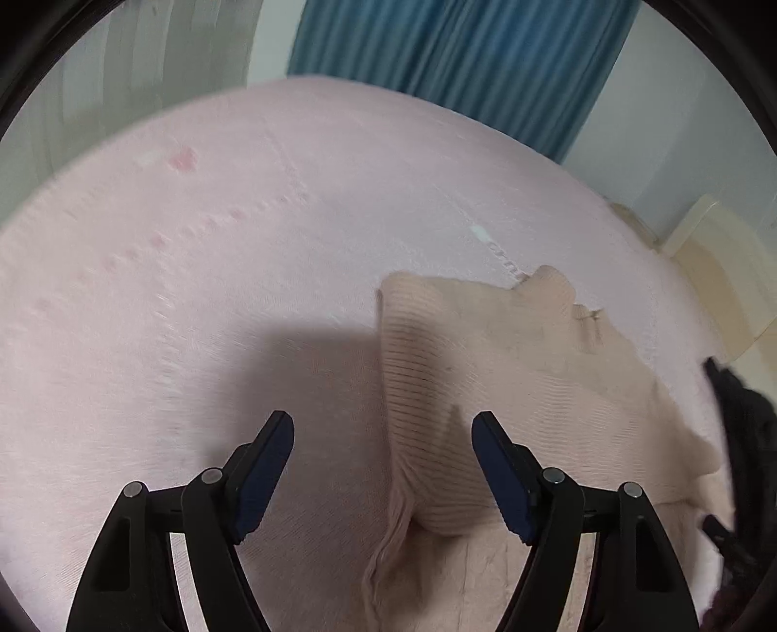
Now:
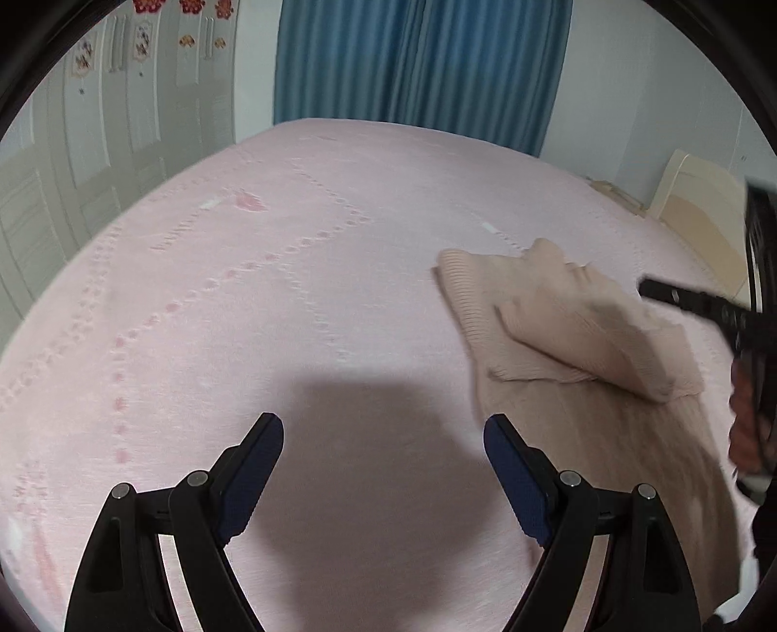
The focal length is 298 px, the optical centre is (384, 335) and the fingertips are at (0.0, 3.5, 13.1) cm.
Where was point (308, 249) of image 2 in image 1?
[205, 235]
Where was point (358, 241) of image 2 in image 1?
[276, 228]
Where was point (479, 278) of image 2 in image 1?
[438, 324]
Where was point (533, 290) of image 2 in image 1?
[516, 351]
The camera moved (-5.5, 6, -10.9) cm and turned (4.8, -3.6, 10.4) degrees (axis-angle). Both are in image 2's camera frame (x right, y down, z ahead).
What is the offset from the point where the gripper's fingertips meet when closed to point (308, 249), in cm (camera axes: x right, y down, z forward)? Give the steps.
Match in image 1: (205, 235)
Lens distortion: too large to triangulate
Depth ≈ 32.0 cm
Right of the camera ≈ -8.6 cm
Down from the camera ≈ -9.7 cm
From the fingertips = (right, down, depth) − fingertips = (-8.6, -9.7, 32.0) − (0.0, 3.5, 13.1) = (-8.6, -13.2, 18.9) cm
Between the fingers? no
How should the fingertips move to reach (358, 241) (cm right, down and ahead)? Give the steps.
Match in image 1: (276, 228)
Lens distortion: too large to triangulate
Depth ≈ 34.2 cm
Right of the camera ≈ -3.1 cm
Down from the camera ≈ -11.1 cm
From the fingertips = (right, down, depth) − fingertips = (-3.1, -11.1, 34.2) − (0.0, 3.5, 13.1) = (-3.1, -14.6, 21.1) cm
Between the fingers? no
